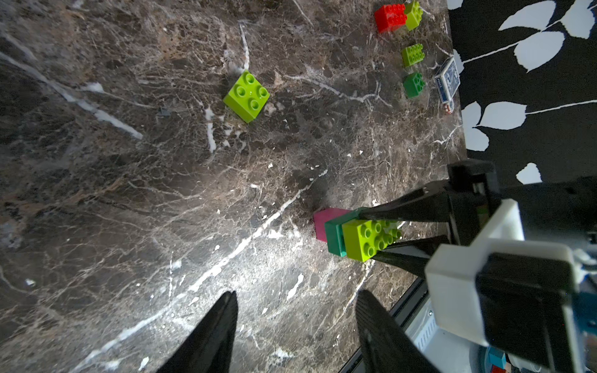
Whether the lime square brick at (247, 96) is to the gripper's right. Write 1 for yes and 0 for no. 0
Homework: in the wrist camera image, how far above or below the gripper axis is the lime square brick at (247, 96)? Use a full sentence. In the gripper's frame, the lime square brick at (247, 96) sits relative to its pointing line, up or down, at 2.6 inches up.
